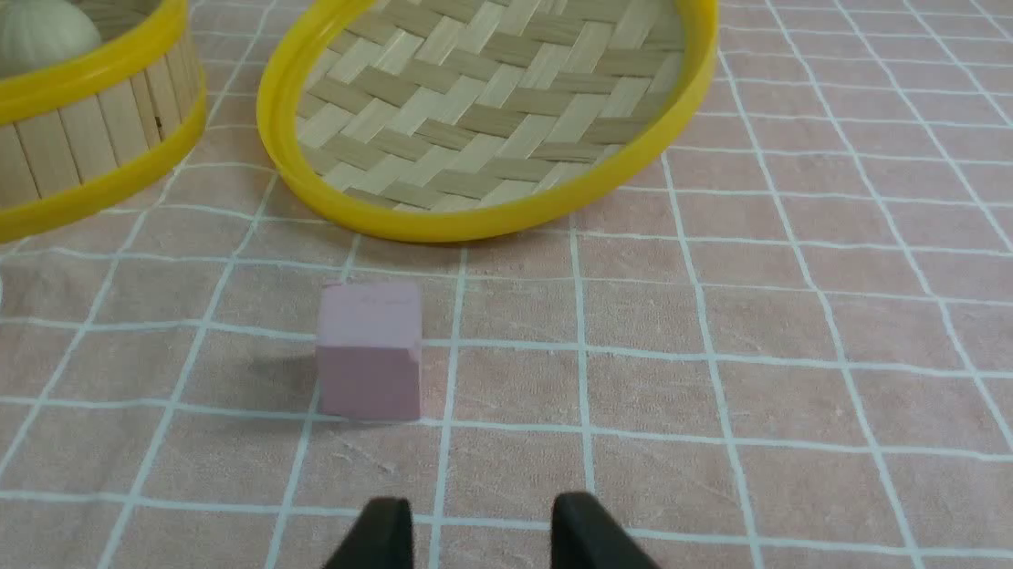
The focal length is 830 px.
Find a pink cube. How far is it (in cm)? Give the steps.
Position in the image: (370, 348)
Opposite edges: (369, 283), (369, 420)
Apparent span = 420 - 283 = 137 px
Actual span: about 4.7 cm
Distance from the camera = focal length * actual span / apparent span = 830 * 4.7 / 137 = 28.5 cm
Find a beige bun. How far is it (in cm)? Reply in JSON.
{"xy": [43, 34], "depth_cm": 37.5}
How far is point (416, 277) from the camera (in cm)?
34.2
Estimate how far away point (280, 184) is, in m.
0.396
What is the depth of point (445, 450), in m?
0.275
